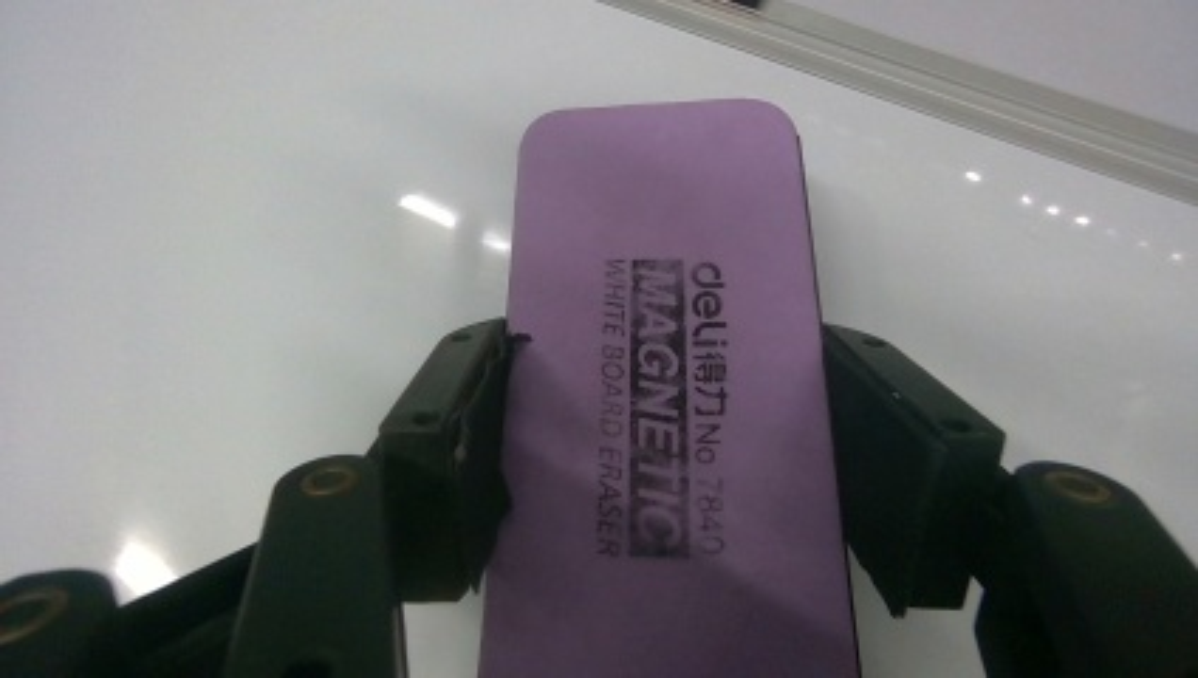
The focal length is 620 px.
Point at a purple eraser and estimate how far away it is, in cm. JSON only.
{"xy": [668, 574], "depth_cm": 7.7}
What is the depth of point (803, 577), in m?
0.07
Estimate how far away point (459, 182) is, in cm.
14.5
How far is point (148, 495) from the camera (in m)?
0.12
